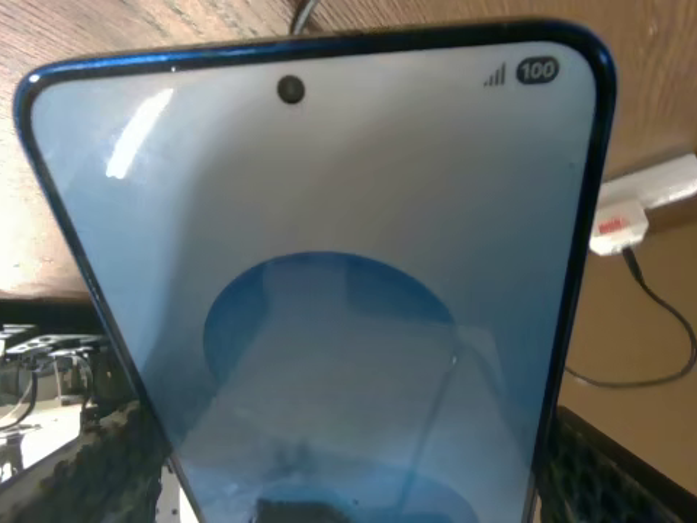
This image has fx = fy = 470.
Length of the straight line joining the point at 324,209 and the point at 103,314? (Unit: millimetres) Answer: It's about 42 mm.
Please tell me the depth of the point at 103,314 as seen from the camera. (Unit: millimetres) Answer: It's about 80 mm away.
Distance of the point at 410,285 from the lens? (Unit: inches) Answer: About 3 in from the camera.
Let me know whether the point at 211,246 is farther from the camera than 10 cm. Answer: No
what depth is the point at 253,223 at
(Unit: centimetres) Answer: Its depth is about 7 cm.
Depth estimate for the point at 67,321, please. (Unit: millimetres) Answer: Roughly 434 mm.
